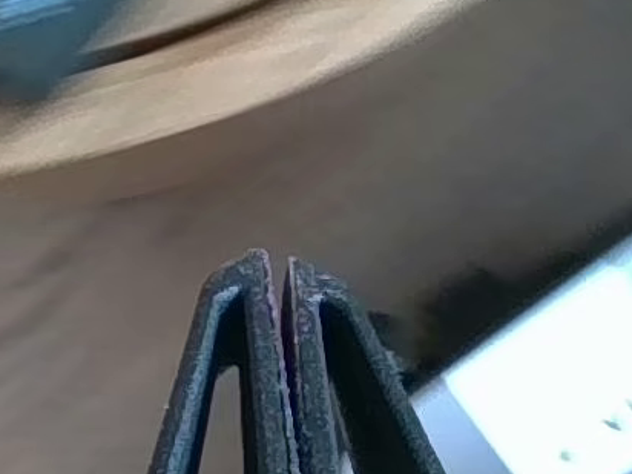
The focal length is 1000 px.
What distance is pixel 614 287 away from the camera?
507mm

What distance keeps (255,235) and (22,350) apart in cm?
19.7

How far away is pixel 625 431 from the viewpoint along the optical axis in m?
0.512

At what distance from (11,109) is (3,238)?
581 millimetres

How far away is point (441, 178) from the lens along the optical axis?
0.766 m

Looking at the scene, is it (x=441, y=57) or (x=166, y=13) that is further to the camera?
(x=441, y=57)

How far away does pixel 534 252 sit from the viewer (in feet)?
2.527

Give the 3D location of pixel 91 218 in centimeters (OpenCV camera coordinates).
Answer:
(-17.1, -1.4, 74.4)

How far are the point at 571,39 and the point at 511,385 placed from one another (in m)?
0.355

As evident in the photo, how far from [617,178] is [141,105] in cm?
63.7

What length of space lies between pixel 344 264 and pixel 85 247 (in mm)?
196

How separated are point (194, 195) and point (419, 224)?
169mm

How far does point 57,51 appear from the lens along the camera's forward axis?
175 mm

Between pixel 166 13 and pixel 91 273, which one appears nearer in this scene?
pixel 166 13

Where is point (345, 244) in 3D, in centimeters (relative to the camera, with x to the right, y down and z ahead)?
(2.0, 0.7, 75.9)

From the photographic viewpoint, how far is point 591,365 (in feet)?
1.673

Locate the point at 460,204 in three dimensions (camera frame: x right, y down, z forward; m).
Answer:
(0.105, -0.022, 0.766)

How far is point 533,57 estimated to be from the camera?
0.775 m

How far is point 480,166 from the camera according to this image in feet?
2.523

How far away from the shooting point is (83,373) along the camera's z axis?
0.739m

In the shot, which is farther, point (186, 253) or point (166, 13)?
point (186, 253)
